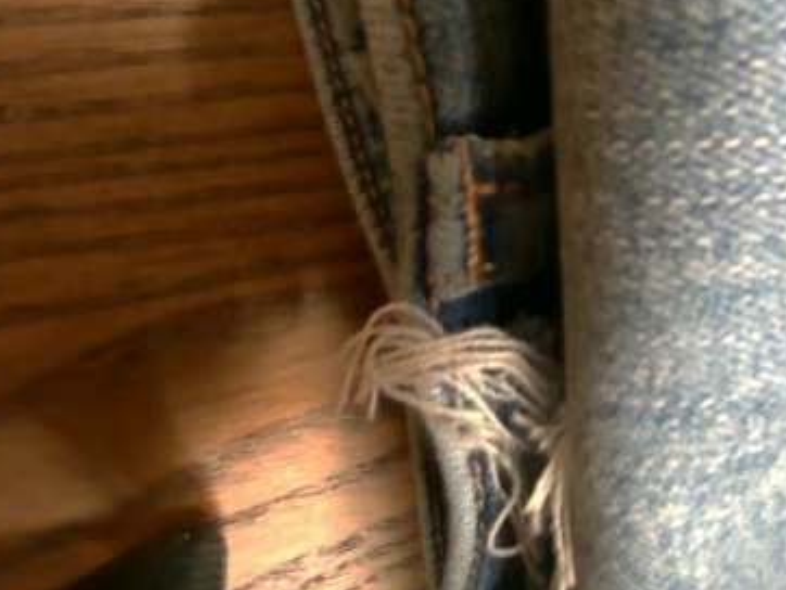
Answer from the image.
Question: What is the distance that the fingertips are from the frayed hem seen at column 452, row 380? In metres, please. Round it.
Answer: 0.03

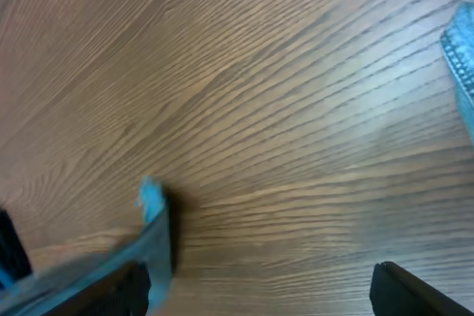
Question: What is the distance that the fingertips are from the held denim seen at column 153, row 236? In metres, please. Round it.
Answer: 0.32

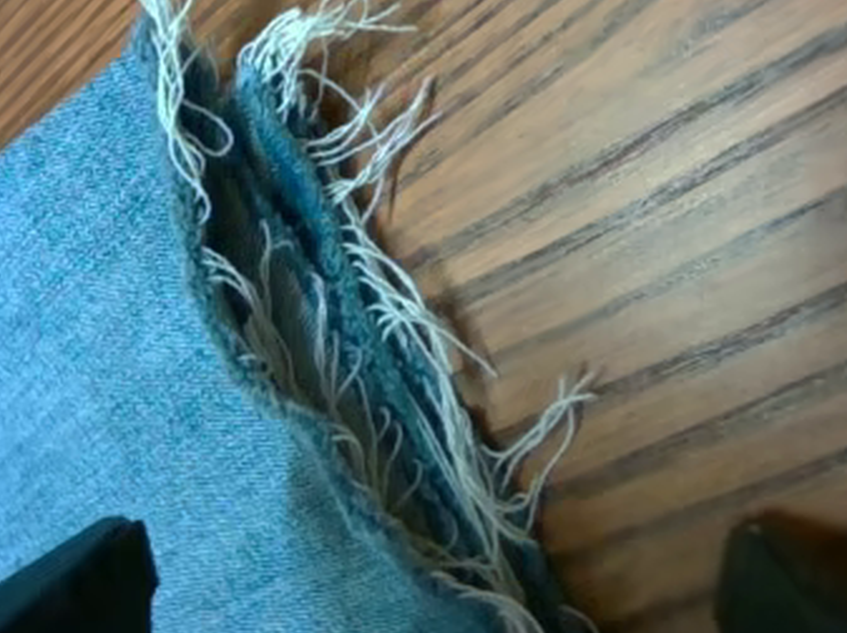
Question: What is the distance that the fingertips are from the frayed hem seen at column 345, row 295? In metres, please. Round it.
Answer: 0.04

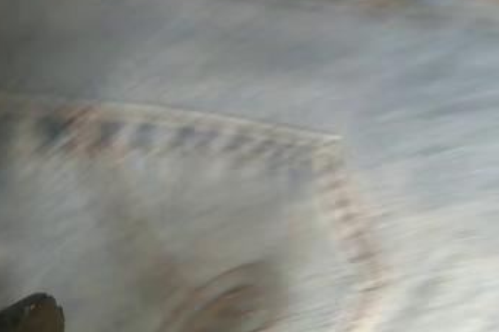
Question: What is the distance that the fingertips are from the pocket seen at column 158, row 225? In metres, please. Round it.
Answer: 0.08

